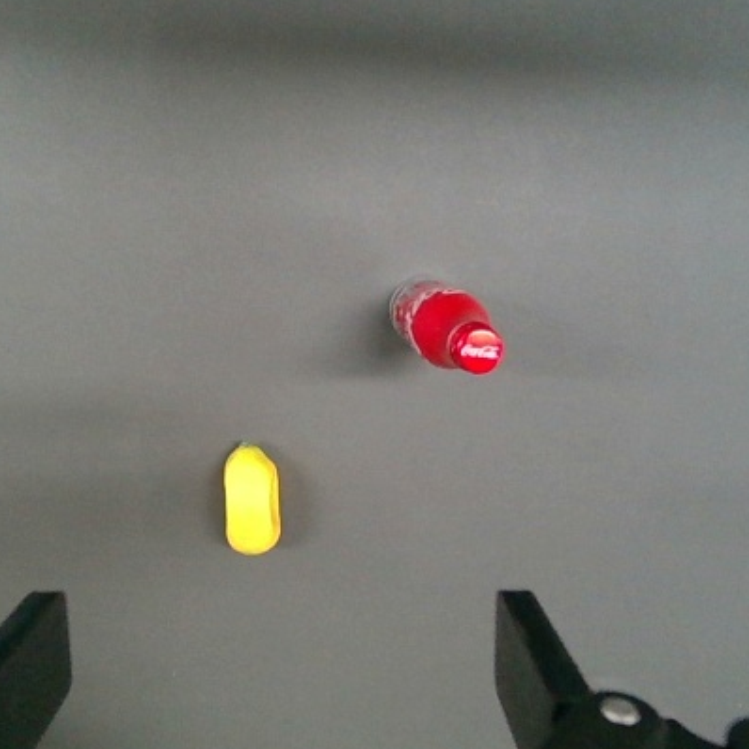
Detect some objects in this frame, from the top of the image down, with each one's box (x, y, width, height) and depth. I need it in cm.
- red soda bottle: [390, 279, 114, 95], 45.9 cm
- yellow plastic object: [224, 444, 56, 111], 57.1 cm

